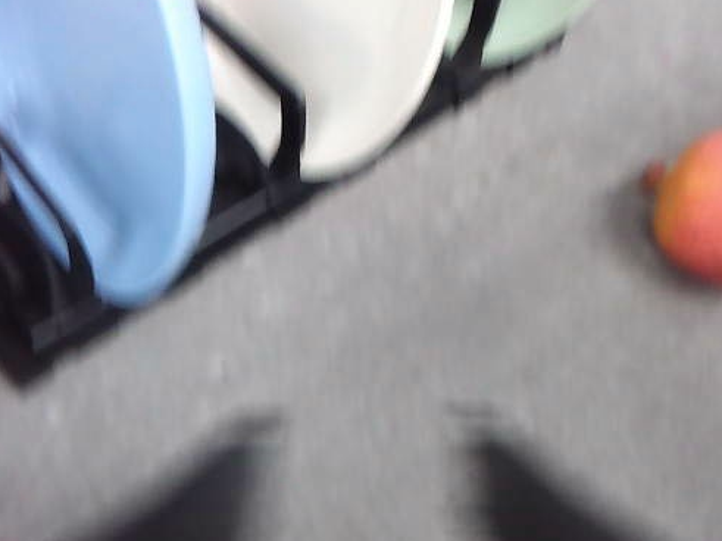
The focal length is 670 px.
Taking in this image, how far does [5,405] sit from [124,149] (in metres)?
0.136

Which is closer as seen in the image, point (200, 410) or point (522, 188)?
point (200, 410)

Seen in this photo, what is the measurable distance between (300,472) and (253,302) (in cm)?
9.6

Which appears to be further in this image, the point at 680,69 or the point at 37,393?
the point at 680,69

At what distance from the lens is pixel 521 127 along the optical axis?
1.446ft

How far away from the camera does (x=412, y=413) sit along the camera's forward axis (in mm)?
327

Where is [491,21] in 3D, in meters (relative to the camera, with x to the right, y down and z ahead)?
(0.080, -0.152, 0.407)

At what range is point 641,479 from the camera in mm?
318

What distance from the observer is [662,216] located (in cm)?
35.8

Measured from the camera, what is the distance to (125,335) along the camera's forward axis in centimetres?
34.8

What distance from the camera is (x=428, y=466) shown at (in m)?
0.314

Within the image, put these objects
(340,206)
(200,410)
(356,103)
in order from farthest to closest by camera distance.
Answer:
1. (340,206)
2. (356,103)
3. (200,410)

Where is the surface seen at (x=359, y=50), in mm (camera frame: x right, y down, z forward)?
(-1, -117, 354)

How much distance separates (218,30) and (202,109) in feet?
0.390

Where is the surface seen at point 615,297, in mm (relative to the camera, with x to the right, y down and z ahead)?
(141, 15, 370)

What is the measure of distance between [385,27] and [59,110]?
0.581 ft

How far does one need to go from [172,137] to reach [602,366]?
239 mm

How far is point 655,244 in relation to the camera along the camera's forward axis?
39.0cm

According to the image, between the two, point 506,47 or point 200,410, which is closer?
point 200,410

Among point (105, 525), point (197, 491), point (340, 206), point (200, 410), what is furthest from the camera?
point (340, 206)

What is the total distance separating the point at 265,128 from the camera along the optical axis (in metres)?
0.397

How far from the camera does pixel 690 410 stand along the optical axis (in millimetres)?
337

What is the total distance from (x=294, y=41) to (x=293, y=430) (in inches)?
8.47
